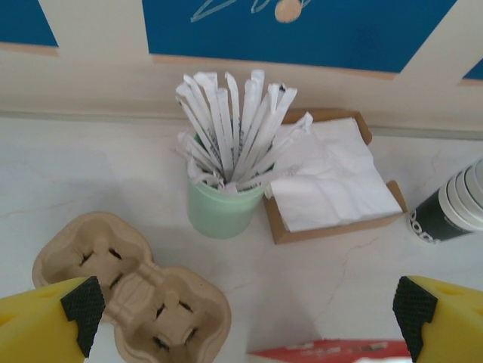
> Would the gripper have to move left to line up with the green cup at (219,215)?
Yes.
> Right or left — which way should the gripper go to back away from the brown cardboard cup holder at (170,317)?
Right.
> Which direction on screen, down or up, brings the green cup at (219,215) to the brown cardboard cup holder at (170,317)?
Down.
